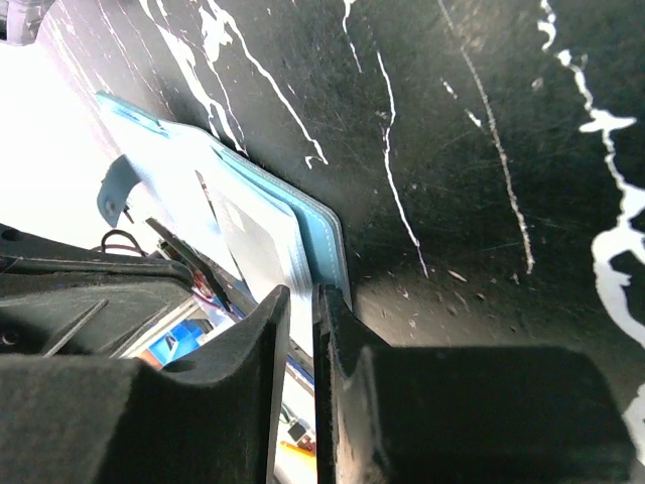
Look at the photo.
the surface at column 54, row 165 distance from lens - 62.0 centimeters
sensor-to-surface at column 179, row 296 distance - 17.5 centimeters
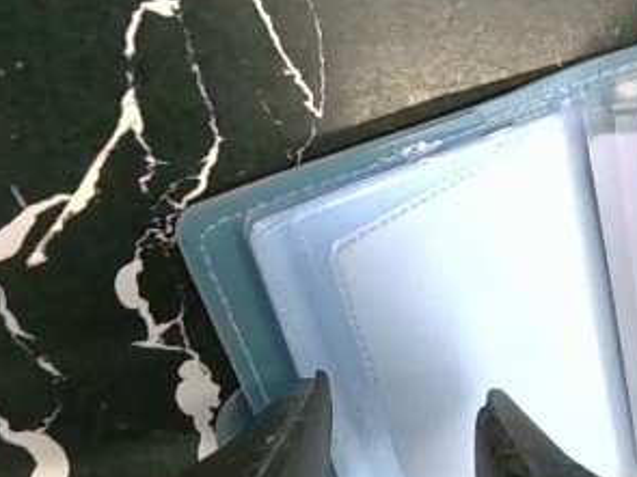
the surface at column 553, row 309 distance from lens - 16.6 centimeters
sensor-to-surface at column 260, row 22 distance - 14.8 centimeters
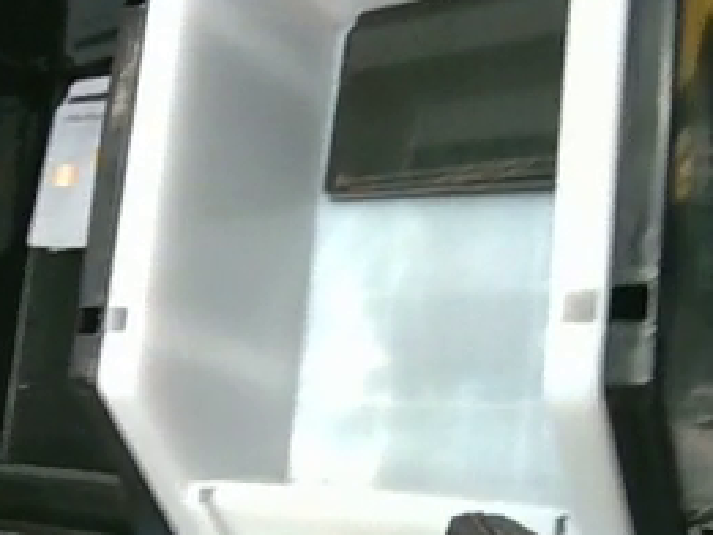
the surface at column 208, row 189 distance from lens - 28.5 centimeters
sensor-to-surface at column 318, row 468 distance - 30.8 centimeters
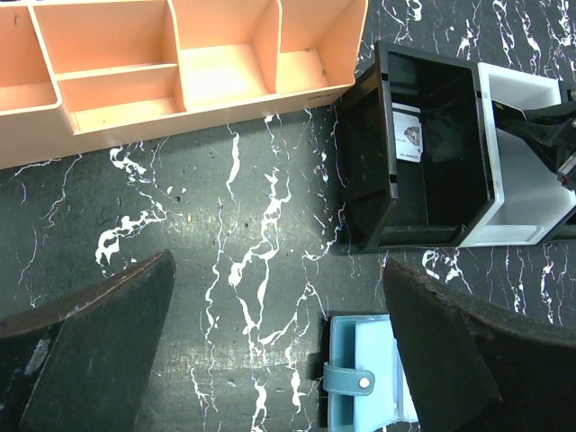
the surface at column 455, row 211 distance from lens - 35.8 centimeters
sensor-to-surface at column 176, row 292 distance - 29.1 centimeters
